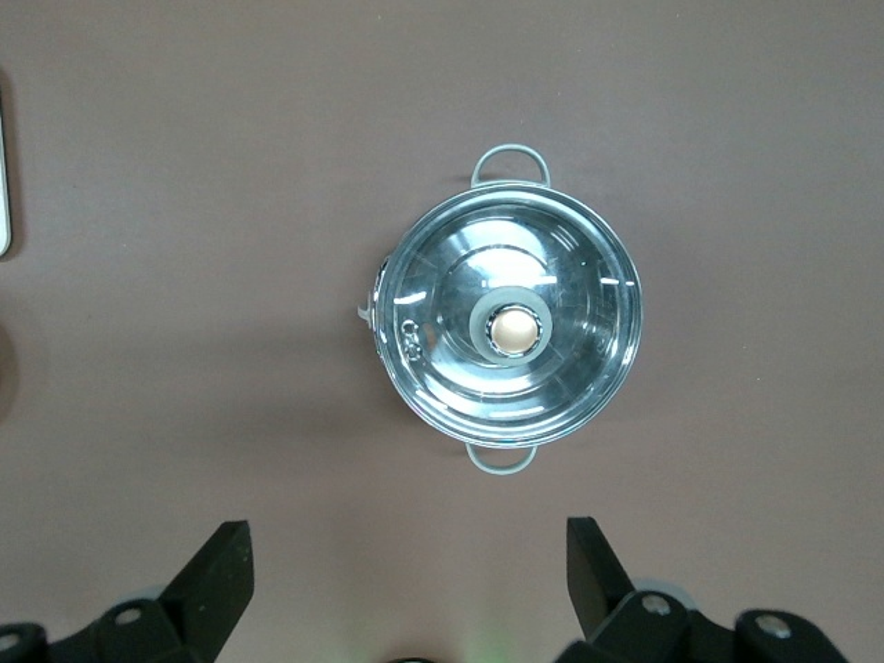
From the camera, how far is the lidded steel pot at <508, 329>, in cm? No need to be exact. Looks like 43 centimeters.
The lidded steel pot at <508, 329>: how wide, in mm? Probably around 250 millimeters.
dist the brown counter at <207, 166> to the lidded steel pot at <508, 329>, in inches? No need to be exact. Best guess: 16 inches.
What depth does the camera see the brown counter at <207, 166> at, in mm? Estimated at 588 millimeters.
